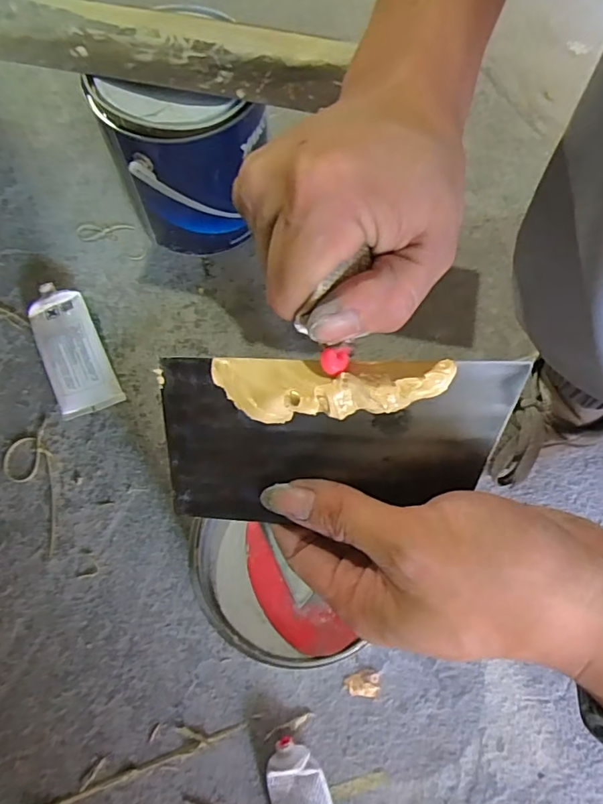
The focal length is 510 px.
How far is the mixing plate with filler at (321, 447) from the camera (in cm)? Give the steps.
Opposite edges: (160, 397), (517, 402)
Physical size ≈ 14.5 cm
Apparent size = √((517 - 160)² + (402 - 397)²) = 357 px
Depth = focal length · physical size / apparent size = 510 · 14.5 / 357 = 20.7 cm
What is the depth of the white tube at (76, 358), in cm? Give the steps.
Opposite edges: (49, 283), (96, 410)
Physical size ≈ 13.4 cm
Apparent size = √((96 - 49)² + (410 - 283)²) = 135 px
Depth = focal length · physical size / apparent size = 510 · 13.4 / 135 = 50.6 cm
